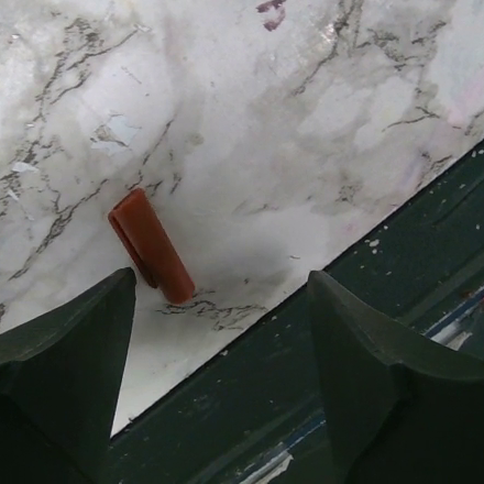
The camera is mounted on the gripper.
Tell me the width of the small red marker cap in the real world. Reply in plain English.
1.4 centimetres or so.

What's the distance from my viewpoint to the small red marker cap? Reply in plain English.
Approximately 14.1 centimetres.

